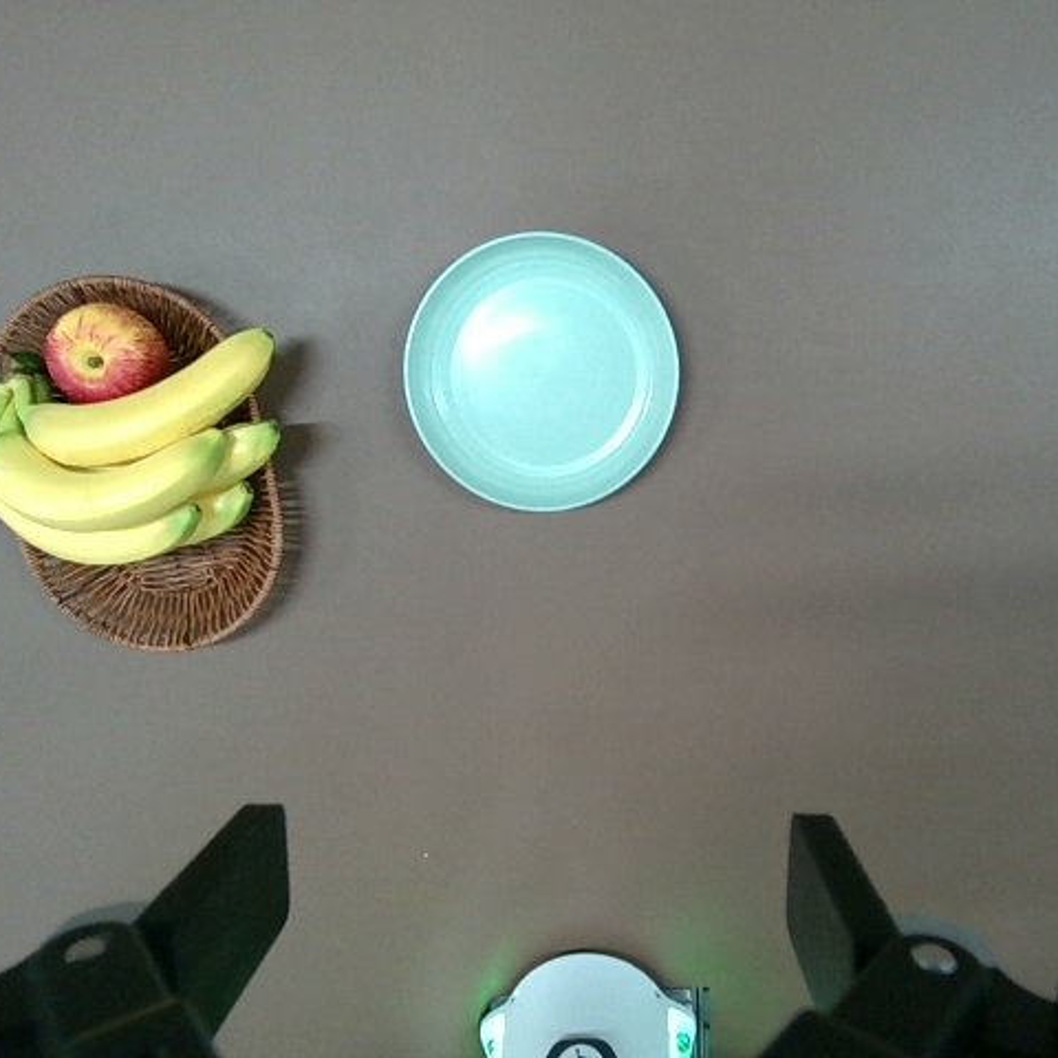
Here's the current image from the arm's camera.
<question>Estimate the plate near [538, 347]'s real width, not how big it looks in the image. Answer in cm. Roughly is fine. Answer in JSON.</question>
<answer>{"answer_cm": 20}</answer>
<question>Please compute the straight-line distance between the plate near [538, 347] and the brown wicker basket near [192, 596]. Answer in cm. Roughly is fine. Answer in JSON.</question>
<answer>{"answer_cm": 33}</answer>
